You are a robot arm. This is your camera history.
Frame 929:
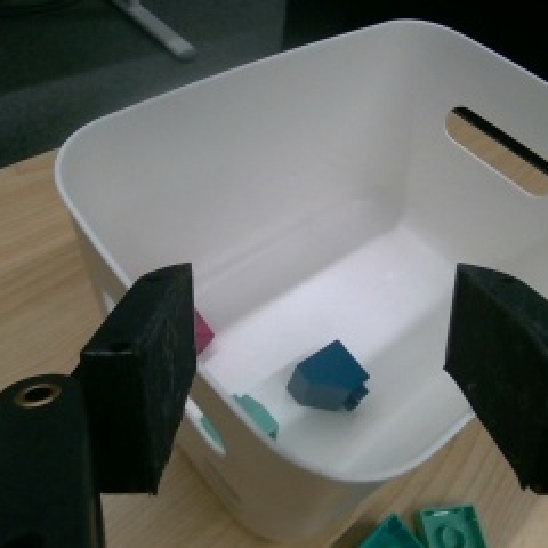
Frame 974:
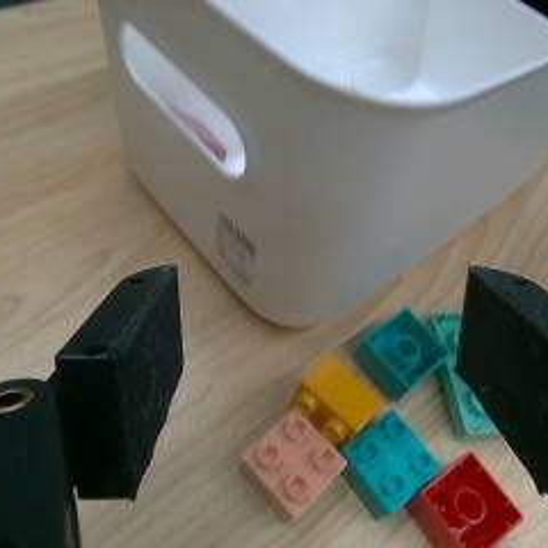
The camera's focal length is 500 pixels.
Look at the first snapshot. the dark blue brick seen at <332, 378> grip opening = 1.6 inches.
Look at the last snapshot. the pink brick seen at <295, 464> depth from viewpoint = 7.9 inches.
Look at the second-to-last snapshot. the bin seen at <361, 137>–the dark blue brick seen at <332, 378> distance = 7.0 inches.
